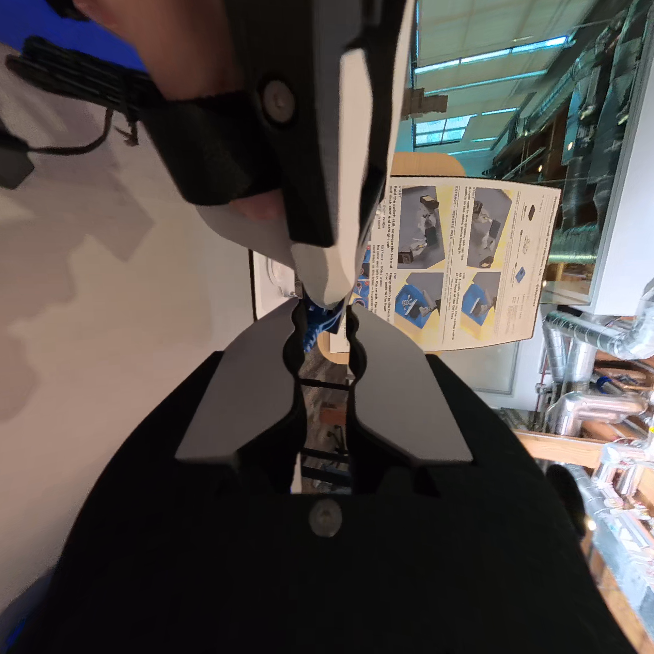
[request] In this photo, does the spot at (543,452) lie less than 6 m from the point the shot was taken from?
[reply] Yes.
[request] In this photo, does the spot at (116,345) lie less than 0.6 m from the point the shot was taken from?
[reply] Yes.
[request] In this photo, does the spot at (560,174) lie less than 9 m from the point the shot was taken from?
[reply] Yes.
